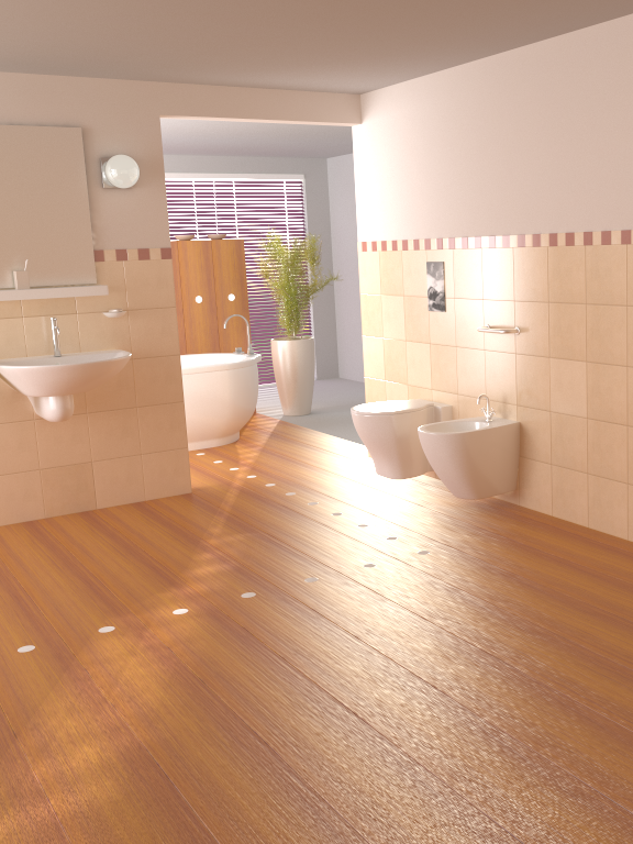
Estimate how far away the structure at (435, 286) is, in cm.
548.5
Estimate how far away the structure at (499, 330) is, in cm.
501.0
